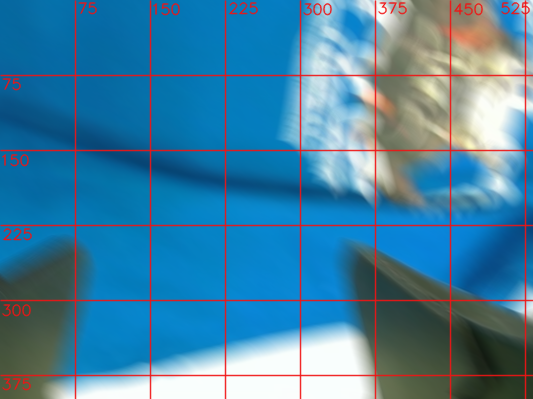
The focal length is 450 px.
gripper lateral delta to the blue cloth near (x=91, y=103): 6 cm left
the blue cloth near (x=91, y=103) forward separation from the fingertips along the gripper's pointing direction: 9 cm
